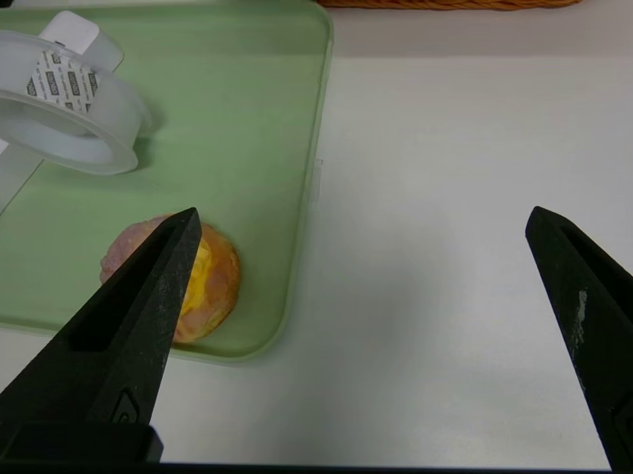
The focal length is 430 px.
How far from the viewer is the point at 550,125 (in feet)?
0.88

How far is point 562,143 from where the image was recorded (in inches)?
10.36

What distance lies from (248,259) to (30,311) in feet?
0.52

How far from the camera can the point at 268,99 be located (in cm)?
31.1

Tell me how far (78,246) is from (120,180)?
0.06 metres

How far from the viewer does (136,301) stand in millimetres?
85

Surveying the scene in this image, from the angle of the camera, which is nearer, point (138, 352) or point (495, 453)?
point (138, 352)

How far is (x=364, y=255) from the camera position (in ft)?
0.87

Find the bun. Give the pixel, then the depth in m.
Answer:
(210,283), 0.239 m

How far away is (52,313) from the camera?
0.29 m

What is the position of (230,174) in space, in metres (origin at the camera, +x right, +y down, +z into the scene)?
(-0.060, -0.044, 0.298)

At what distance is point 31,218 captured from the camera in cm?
32.0

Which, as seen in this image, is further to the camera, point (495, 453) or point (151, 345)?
point (495, 453)

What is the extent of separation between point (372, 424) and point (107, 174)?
250 mm

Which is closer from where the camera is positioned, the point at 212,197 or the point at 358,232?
the point at 358,232

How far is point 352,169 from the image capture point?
285mm

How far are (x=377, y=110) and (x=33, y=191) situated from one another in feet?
0.87

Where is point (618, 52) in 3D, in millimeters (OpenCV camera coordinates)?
(197, -121, 274)
